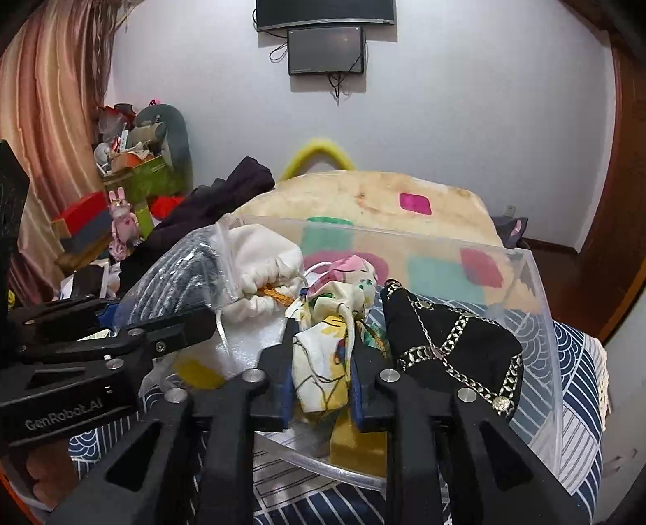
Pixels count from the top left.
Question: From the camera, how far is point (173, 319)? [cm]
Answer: 10.3

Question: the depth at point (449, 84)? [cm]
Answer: 99.3

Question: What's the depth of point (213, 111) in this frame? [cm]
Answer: 127.7

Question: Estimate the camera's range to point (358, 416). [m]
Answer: 0.066

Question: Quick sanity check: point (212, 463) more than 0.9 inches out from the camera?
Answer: Yes.

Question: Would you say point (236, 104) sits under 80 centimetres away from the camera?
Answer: No.

